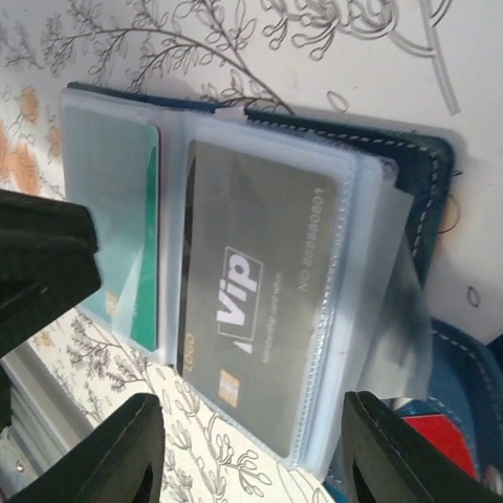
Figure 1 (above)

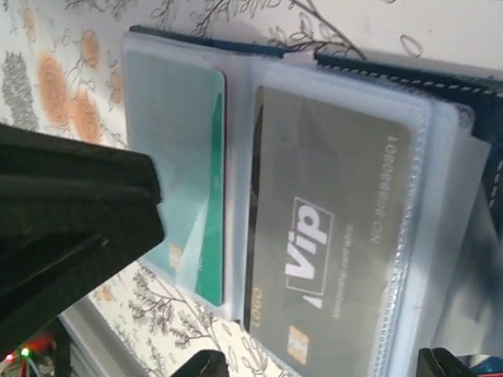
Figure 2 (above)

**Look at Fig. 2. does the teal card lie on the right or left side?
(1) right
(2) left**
2

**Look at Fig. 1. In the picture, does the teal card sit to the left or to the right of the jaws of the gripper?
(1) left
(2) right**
1

